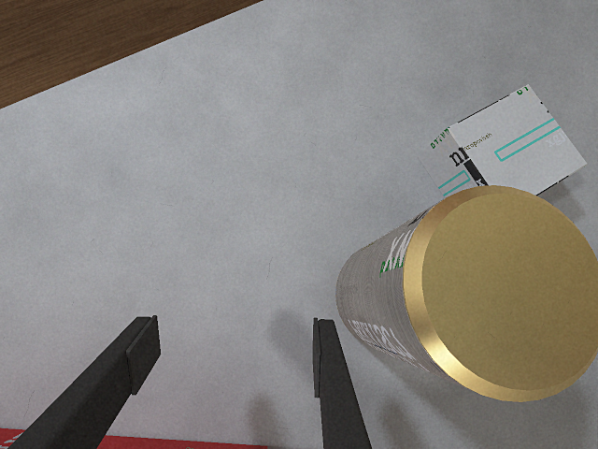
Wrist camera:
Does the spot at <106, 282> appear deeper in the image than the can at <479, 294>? Yes
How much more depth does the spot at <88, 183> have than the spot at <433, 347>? Approximately 122mm
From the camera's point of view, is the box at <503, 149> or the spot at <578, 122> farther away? The spot at <578, 122>
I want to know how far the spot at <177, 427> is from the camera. Approximately 201mm
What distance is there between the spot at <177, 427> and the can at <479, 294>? Approximately 180mm
